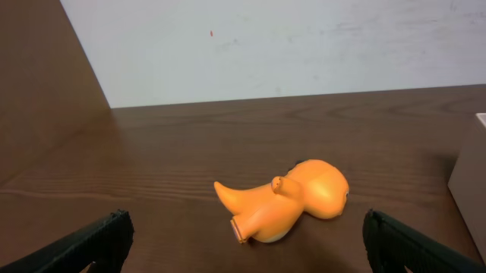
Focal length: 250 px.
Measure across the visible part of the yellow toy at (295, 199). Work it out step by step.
Physical span ≈ 12.9 cm
Endpoints: (233, 214), (348, 187)
Span in the image = √((348 − 233)² + (214 − 187)²) = 118 px
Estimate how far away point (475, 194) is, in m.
0.240
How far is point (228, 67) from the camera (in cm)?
58.5
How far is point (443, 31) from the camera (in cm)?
47.5
